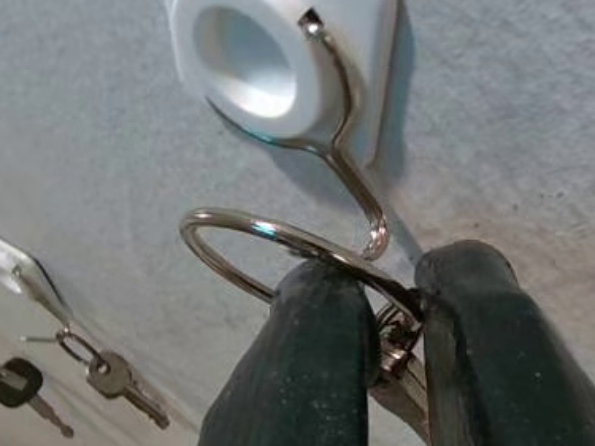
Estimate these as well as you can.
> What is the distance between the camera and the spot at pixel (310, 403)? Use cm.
6.3 cm or so.
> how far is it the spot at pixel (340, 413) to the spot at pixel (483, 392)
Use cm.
Straight line: 1.5 cm.
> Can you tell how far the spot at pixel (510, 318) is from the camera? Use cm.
7.8 cm or so.
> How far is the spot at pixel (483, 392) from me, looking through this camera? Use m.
That's 0.064 m.
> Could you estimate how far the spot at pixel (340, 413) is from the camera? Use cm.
Estimated at 6.3 cm.
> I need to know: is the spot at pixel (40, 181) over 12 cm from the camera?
yes
